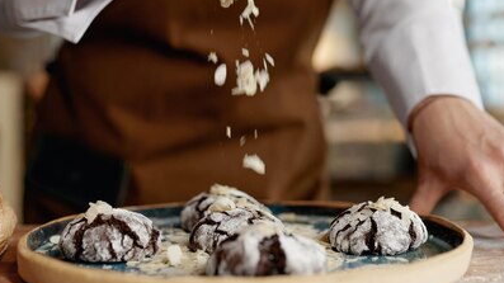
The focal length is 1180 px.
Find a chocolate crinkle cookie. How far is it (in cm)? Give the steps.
Location: (267, 254)
Endpoints: (210, 255), (325, 253)
Size in pixels = √((325 − 210)² + (255 − 253)²) = 115 px
Physical size ≈ 6.6 cm
Depth = focal length × physical size / size in pixels = 1180 × 6.6 / 115 = 67.7 cm
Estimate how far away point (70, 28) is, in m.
0.981
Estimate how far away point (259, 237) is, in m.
0.676
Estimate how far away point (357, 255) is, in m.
0.769
